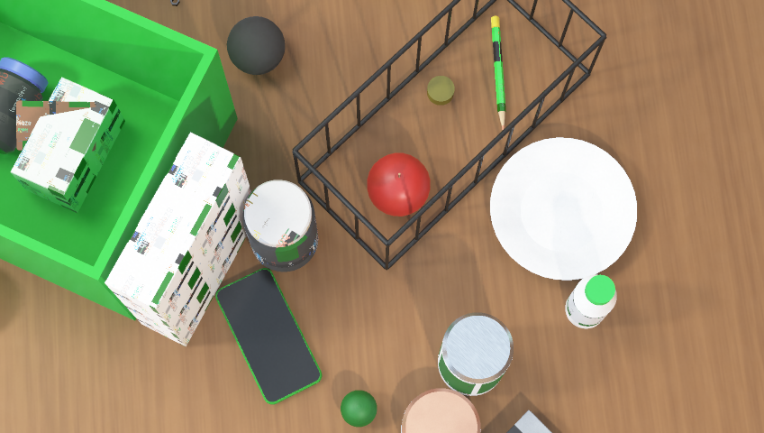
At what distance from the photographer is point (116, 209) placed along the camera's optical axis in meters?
1.60

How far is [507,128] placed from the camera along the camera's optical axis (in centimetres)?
150.2

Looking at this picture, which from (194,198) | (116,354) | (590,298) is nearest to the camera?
(194,198)

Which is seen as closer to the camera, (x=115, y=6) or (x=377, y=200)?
(x=115, y=6)

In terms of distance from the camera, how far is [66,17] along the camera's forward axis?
4.969ft

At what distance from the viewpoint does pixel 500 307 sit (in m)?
1.58

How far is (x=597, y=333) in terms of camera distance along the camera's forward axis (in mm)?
1572

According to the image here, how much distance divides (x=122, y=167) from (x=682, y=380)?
67.4 centimetres

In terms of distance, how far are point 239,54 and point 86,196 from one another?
23.6 cm

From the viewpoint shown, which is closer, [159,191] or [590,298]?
[159,191]

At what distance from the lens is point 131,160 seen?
1615mm

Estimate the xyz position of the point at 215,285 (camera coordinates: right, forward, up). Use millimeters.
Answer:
(-184, 1562, -76)

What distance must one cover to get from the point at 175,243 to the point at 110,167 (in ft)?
0.94

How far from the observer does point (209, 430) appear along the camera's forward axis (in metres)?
1.54

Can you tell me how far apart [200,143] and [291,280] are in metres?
0.26

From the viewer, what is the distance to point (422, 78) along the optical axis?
5.397ft

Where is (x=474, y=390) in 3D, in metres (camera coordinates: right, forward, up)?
(0.098, 1.503, -0.185)
